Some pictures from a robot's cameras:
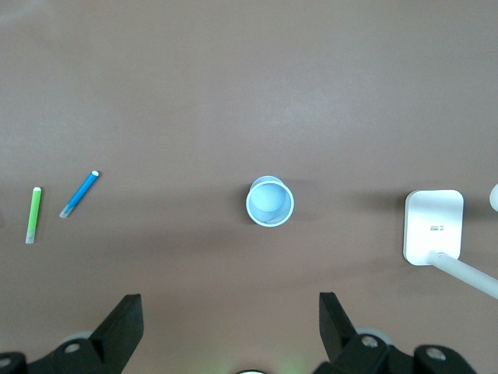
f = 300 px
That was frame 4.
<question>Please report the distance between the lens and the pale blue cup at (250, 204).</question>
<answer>Approx. 61.4cm</answer>
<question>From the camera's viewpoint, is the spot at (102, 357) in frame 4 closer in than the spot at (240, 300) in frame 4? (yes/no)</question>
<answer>Yes</answer>
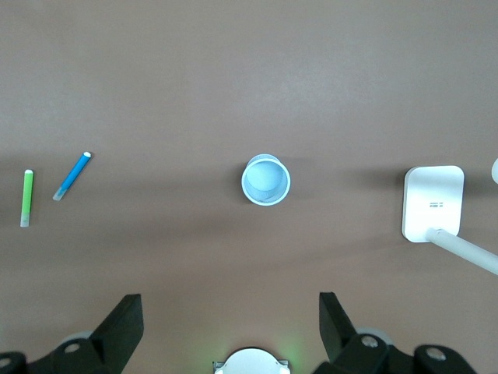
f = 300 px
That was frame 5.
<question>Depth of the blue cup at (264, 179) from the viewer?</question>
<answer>Approx. 65.2cm</answer>
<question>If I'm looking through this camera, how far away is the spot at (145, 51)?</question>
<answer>Approx. 61.1cm</answer>
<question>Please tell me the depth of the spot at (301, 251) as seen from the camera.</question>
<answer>Approx. 69.0cm</answer>
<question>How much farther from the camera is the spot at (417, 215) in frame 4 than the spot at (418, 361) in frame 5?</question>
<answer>56.3cm</answer>
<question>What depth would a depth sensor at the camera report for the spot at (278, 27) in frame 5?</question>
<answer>Approx. 59.8cm</answer>
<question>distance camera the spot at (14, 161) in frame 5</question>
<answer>Approx. 65.8cm</answer>
